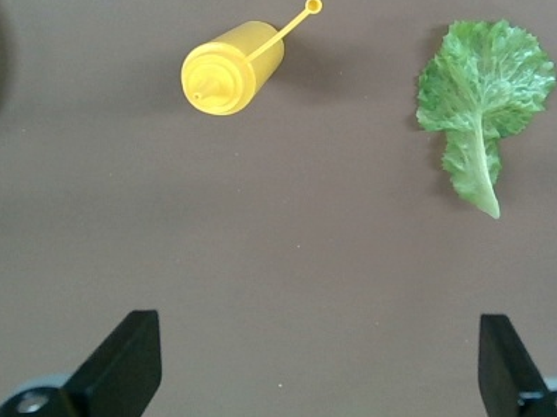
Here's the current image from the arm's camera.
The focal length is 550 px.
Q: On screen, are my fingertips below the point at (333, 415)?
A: no
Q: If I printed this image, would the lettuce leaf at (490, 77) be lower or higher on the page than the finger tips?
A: higher
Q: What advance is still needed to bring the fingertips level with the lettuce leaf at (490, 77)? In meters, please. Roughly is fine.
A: ~0.31 meters
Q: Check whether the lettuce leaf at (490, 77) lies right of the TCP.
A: yes
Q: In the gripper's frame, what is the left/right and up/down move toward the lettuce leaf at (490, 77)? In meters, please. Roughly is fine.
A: 0.12 meters to the right / 0.07 meters up
